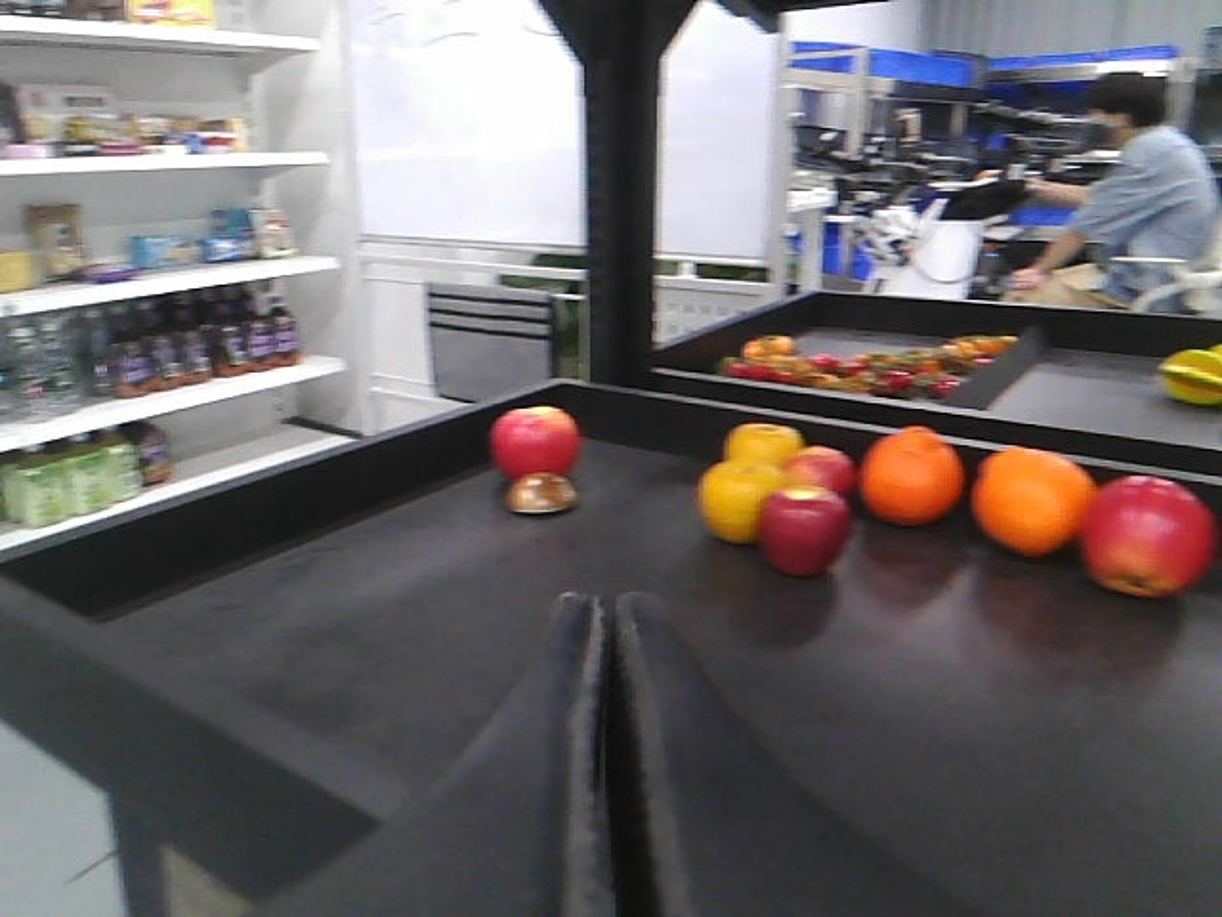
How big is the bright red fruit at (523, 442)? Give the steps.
Real span: about 9.5 cm
Opposite edges: (491, 445), (579, 438)
Apparent span = sqrt((579 - 491)^2 + (445 - 438)^2) = 88 px
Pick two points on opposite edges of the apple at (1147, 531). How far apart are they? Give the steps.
Real span: about 9.4 cm
Opposite edges: (1147, 476), (1147, 595)
Apparent span = 595 - 476 = 119 px
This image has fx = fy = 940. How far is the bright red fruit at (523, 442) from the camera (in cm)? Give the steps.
Distance from the camera = focal length * real span / apparent span = 940 * 9.5 / 88 = 101.5 cm
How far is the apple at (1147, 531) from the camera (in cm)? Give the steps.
Distance from the camera = focal length * real span / apparent span = 940 * 9.4 / 119 = 74.3 cm
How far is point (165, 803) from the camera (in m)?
0.570
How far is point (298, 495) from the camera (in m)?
0.906
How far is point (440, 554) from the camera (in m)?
0.869
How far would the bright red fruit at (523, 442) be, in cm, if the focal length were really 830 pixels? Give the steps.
Distance from the camera = focal length * real span / apparent span = 830 * 9.5 / 88 = 89.6 cm
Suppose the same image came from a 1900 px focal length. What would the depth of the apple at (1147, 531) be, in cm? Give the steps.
Distance from the camera = focal length * real span / apparent span = 1900 * 9.4 / 119 = 150.1 cm
